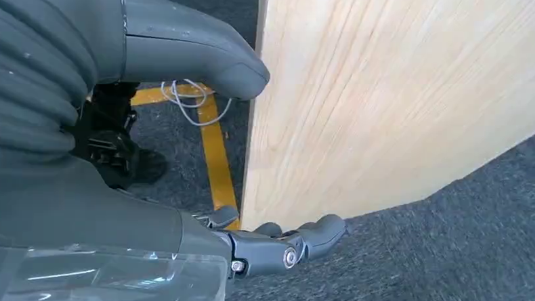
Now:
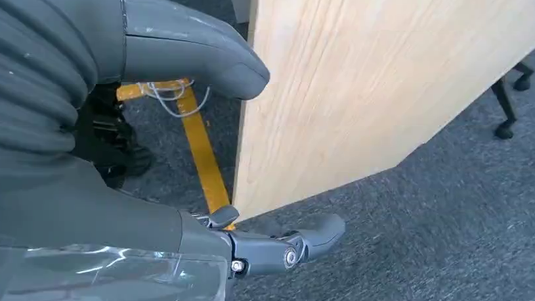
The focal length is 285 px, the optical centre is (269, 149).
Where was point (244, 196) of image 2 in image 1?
[252, 221]
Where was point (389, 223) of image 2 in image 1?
[411, 263]
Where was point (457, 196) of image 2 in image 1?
[493, 240]
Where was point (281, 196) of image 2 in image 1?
[293, 222]
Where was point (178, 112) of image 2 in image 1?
[198, 120]
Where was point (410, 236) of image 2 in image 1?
[434, 281]
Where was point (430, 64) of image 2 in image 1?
[477, 101]
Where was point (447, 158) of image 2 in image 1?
[484, 196]
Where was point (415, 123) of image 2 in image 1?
[451, 160]
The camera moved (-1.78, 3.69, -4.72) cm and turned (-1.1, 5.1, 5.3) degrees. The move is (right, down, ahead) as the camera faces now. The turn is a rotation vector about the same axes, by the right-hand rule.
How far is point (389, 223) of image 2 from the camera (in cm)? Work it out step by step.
In image 1: (411, 263)
Lens distortion: small
With the camera's turn undone = (411, 263) rotated by (1.1, -5.1, -5.3) degrees = (389, 241)
Disparity in y = 241 - 223 = 18 px
Pixels from centre = 241 - 149 = 92 px
Depth = (focal length * move down - pixels from centre * move ahead) / disparity = (285 * 3.69 - 92 * (-4.72)) / 18 = (1051.65 - (-434.24)) / 18 = 1485.89 / 18 = 82.5 cm
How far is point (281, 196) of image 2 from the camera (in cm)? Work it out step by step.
In image 1: (293, 222)
Lens distortion: small
With the camera's turn undone = (293, 222) rotated by (1.1, -5.1, -5.3) degrees = (274, 215)
Disparity in y = 215 - 196 = 19 px
Pixels from centre = 215 - 149 = 66 px
Depth = (focal length * move down - pixels from centre * move ahead) / disparity = (285 * 3.69 - 66 * (-4.72)) / 19 = (1051.65 - (-311.52)) / 19 = 1363.17 / 19 = 71.7 cm
